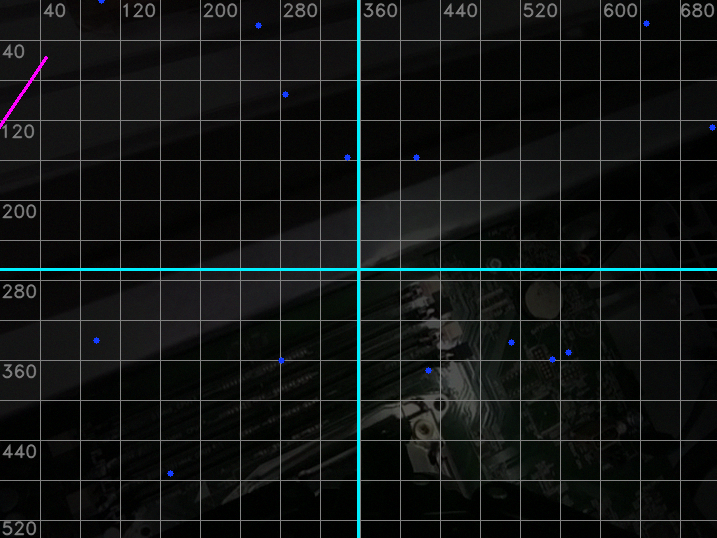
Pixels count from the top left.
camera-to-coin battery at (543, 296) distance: 21.0cm
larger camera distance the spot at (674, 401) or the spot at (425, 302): the spot at (674, 401)
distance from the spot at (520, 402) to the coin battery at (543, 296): 5.1cm
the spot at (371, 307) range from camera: 19.7cm
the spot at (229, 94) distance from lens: 21.7cm
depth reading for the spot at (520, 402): 20.5cm
